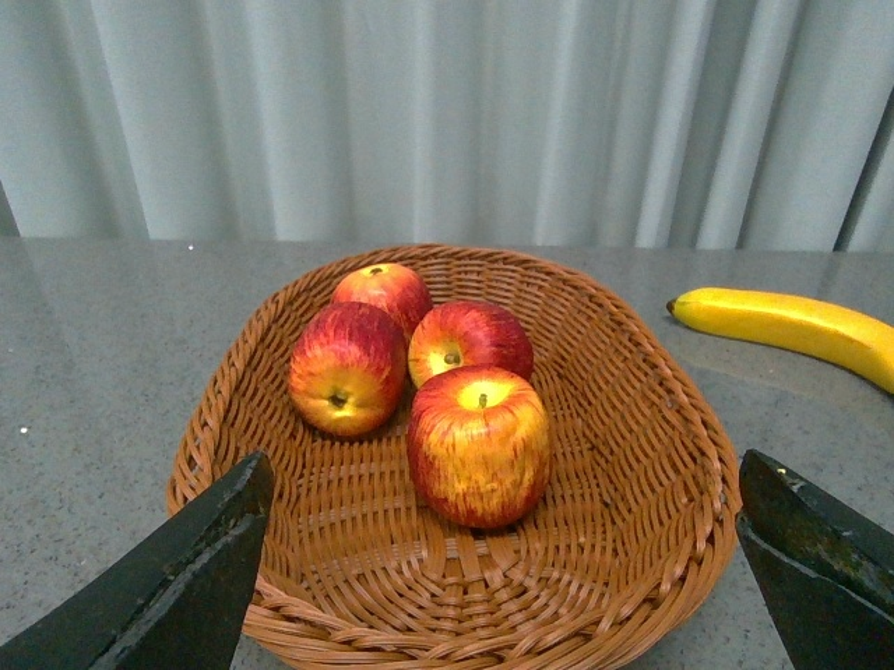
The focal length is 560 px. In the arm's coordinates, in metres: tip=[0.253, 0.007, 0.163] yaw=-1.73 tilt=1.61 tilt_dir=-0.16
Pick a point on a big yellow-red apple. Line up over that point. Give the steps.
Big yellow-red apple: pixel (478, 444)
Spot straight below the gripper: below the picture
Offset right in the picture: about 0.007 m
Offset up in the picture: about 0.110 m
Picture right, in the arm's axes = (cos(yaw), sin(yaw)) = (cos(-1.73), sin(-1.73)) = (-0.159, -0.987)
Picture up, in the arm's axes = (-sin(yaw), cos(yaw)) = (0.987, -0.159)
Move = offset right * picture right + offset up * picture up = 0.007 * (-0.159, -0.987) + 0.110 * (0.987, -0.159) = (0.107, -0.024) m
Goal = tip + move = (0.253, 0.007) + (0.107, -0.024) = (0.360, -0.017) m
Length of the move = sqrt(0.107^2 + (-0.024)^2) = 0.110 m
Lined up to begin with (within 0.02 m)? 0.110 >= 0.02, so no
